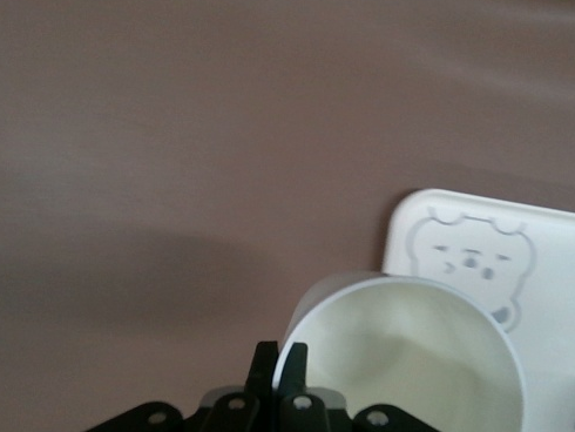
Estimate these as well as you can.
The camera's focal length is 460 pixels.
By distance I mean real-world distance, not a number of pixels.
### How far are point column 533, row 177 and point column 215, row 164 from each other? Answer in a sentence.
A straight line from point column 533, row 177 to point column 215, row 164 would be 245mm long.

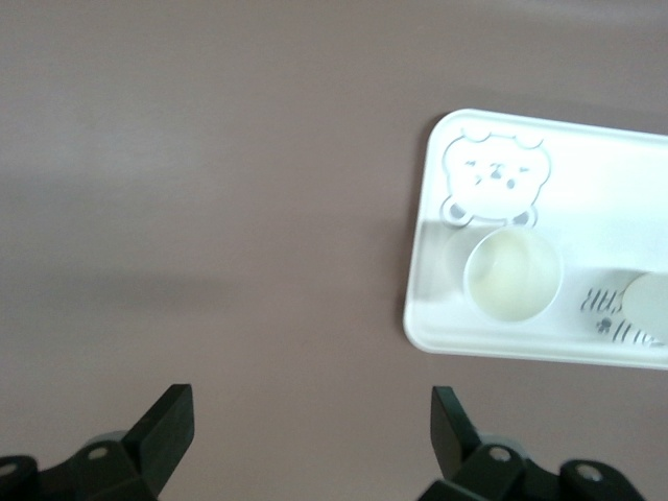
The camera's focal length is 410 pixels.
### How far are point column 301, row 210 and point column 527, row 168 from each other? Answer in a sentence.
A straight line from point column 301, row 210 to point column 527, row 168 would be 208mm long.

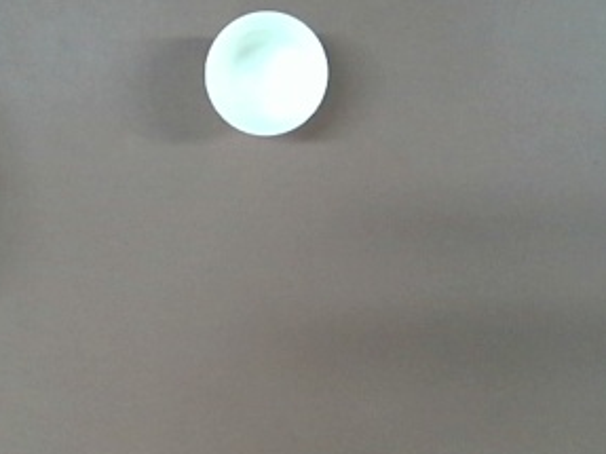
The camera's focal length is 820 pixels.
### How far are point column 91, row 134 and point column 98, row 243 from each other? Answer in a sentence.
A straight line from point column 91, row 134 to point column 98, row 243 would be 83mm long.

